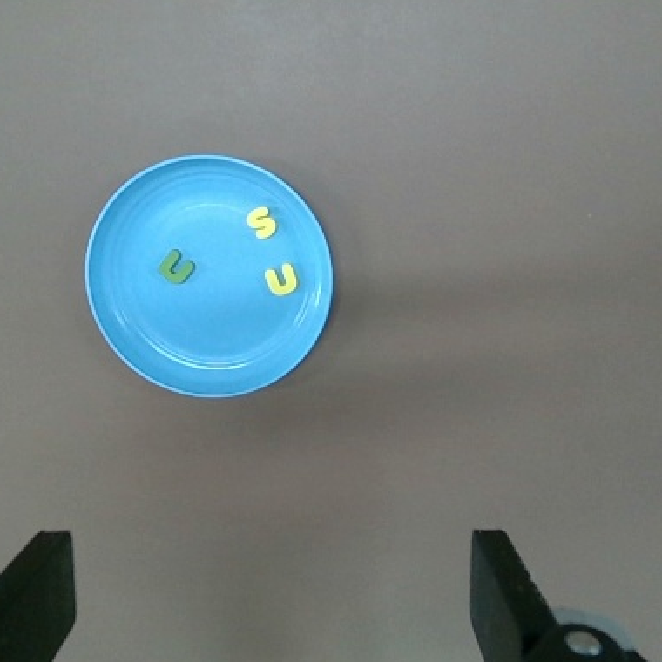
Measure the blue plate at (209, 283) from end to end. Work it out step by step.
Real size ≈ 19.6 cm
Endpoints: (87, 276), (331, 276)
Apparent size = 331 − 87 = 244 px
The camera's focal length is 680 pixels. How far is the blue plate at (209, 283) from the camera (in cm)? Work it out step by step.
Distance from the camera = focal length × real size / apparent size = 680 × 19.6 / 244 = 54.6 cm
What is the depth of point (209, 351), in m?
0.567
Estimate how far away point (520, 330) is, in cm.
56.9
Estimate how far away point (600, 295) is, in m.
0.561
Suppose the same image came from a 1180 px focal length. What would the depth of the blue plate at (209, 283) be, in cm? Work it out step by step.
Distance from the camera = focal length × real size / apparent size = 1180 × 19.6 / 244 = 94.8 cm
